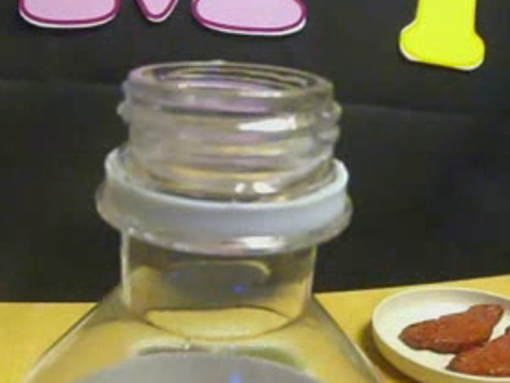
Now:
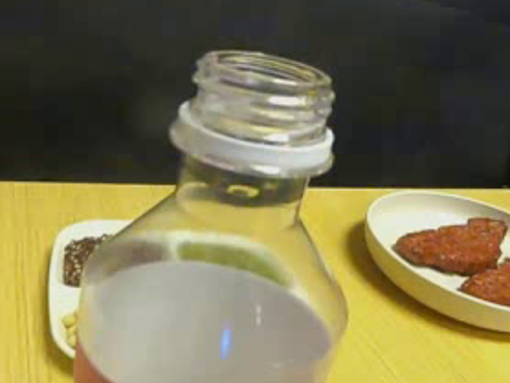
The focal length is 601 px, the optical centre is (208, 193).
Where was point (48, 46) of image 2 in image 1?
hidden
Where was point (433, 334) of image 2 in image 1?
out of view
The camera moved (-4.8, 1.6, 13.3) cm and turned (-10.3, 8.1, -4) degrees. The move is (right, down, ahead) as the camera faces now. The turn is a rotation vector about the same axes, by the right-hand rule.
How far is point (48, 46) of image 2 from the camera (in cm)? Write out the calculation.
Same point in image 1: hidden, so can't triangulate
Depth ≈ 51.8 cm
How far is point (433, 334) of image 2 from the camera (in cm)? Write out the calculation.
Same point in image 1: out of view, so can't triangulate
Depth ≈ 35.8 cm
